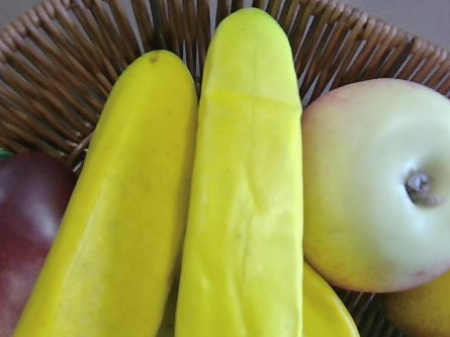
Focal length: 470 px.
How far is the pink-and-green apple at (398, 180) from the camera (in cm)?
16.6
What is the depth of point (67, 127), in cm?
20.6
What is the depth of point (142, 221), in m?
0.143
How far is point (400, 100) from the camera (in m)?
0.157
